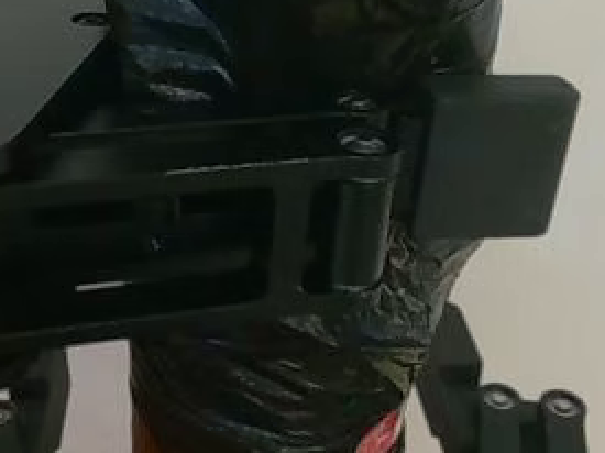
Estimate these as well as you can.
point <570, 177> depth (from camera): 238 mm
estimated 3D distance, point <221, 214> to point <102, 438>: 253 mm
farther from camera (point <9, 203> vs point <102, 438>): point <102, 438>
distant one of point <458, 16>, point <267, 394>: point <267, 394>
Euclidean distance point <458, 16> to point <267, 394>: 58 mm
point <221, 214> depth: 94 mm
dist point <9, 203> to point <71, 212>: 9 mm
